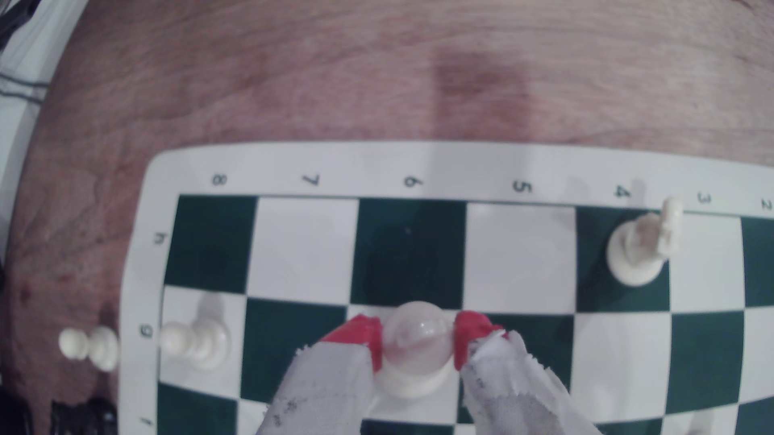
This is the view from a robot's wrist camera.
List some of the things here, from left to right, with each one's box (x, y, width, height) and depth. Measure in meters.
- white chess pawn: [58, 326, 61, 46], 0.155 m
- green and white chessboard: [119, 143, 655, 292], 0.169 m
- white chess pawn: [159, 319, 72, 51], 0.151 m
- white chess pawn: [606, 197, 77, 89], 0.138 m

